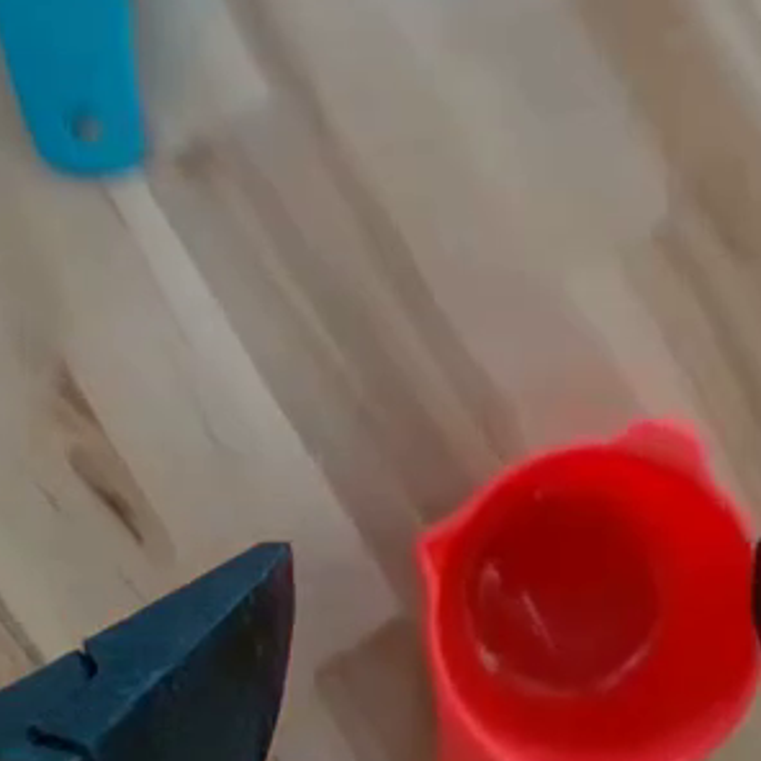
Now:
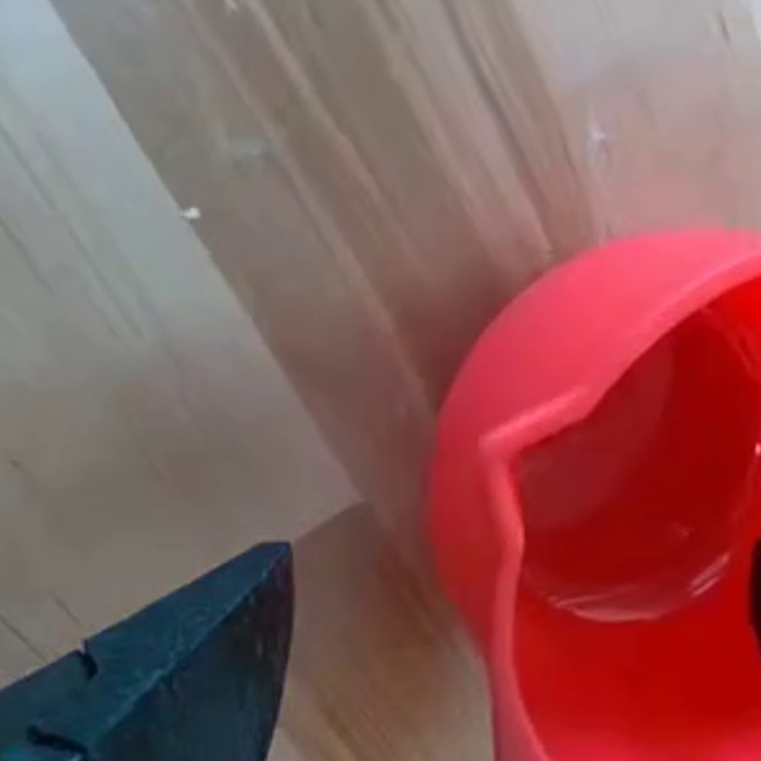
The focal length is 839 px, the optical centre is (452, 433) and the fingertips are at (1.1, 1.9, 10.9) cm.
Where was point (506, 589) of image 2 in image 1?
[432, 627]
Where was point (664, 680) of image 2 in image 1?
[584, 729]
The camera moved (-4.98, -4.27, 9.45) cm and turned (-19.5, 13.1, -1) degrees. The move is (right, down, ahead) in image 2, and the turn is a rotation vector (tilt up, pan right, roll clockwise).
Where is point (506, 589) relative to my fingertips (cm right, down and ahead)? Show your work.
Match in image 1: (432, 627)
Lens distortion: small
With the camera's turn undone = (432, 627) rotated by (19.5, -13.1, 1) degrees = (235, 336)
Disparity in x = 235 − 506 = -271 px
Pixels from centre = 235 − 452 = -217 px
Depth = (focal length × move right − pixels from centre × move ahead) / disparity = (839 × (-4.98) − (-217) × 9.45) / (-271) = (-4178.22 − (-2050.65)) / (-271) = -2127.57 / (-271) = 7.9 cm
Right of the camera = (x − centre x) × depth / focal length = (506 − 452) × 7.9 / 839 = 0.5 cm
Down from the camera = (y − centre y) × depth / focal length = (589 − 433) × 7.9 / 839 = 1.5 cm
Offset = (right, down, depth) − fingertips = (0.5, 1.5, 7.9) − (1.1, 1.9, 10.9) = (-0.6, -0.4, -3.0) cm
Would the fingertips close on that exact spot? maybe
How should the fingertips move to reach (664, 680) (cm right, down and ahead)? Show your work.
Match in image 1: (584, 729)
Lens distortion: small
With the camera's turn undone = (584, 729) rotated by (19.5, -13.1, 1) degrees = (385, 430)
Disparity in x = 385 − 664 = -279 px
Pixels from centre = 385 − 452 = -67 px
Depth = (focal length × move right − pixels from centre × move ahead) / disparity = (839 × (-4.98) − (-67) × 9.45) / (-279) = (-4178.22 − (-633.15)) / (-279) = -3545.07 / (-279) = 12.7 cm
Right of the camera = (x − centre x) × depth / focal length = (664 − 452) × 12.7 / 839 = 3.2 cm
Down from the camera = (y − centre y) × depth / focal length = (680 − 433) × 12.7 / 839 = 3.7 cm
Offset = (right, down, depth) − fingertips = (3.2, 3.7, 12.7) − (1.1, 1.9, 10.9) = (2.1, 1.8, 1.8) cm
Would the fingertips close on that exact spot? no
